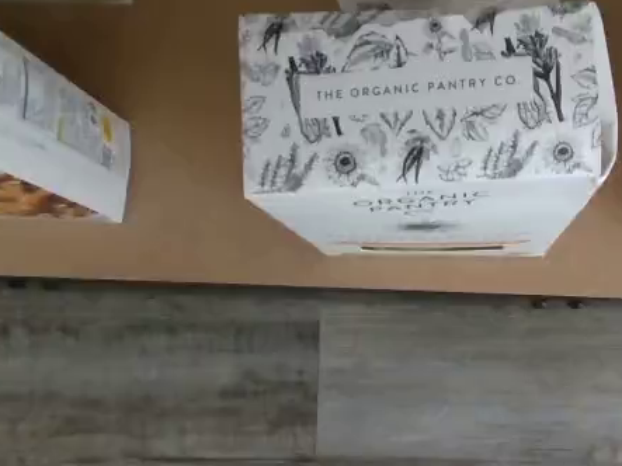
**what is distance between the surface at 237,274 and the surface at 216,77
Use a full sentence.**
The segment joining the surface at 237,274 and the surface at 216,77 has a length of 11.3 cm.

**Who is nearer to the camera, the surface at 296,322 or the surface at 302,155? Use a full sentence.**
Depth-wise, of the surface at 296,322 and the surface at 302,155, the nearer is the surface at 302,155.

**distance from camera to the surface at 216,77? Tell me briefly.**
The surface at 216,77 sits 49.0 cm from the camera.

